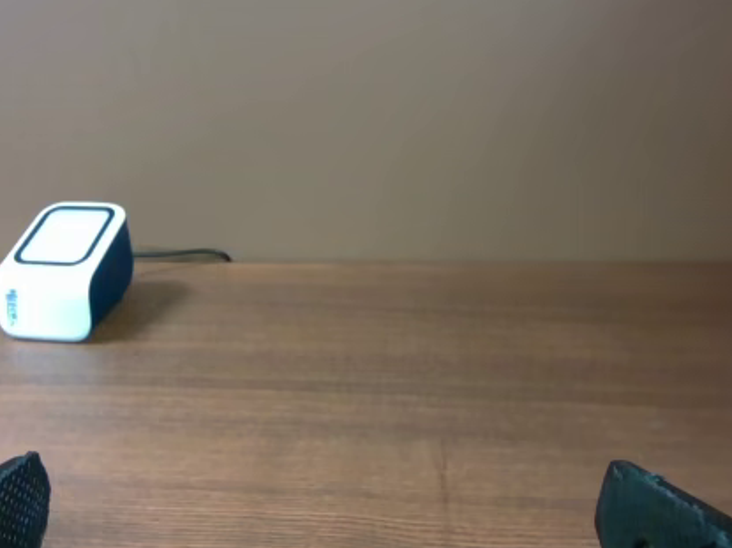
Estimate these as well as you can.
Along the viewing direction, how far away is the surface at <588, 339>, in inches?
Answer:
19.8
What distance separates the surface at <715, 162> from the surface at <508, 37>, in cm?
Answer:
25.4
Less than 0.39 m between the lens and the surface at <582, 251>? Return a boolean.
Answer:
false
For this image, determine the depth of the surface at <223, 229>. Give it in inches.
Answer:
24.5
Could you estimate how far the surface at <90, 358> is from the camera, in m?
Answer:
0.454
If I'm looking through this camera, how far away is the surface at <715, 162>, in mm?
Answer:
608
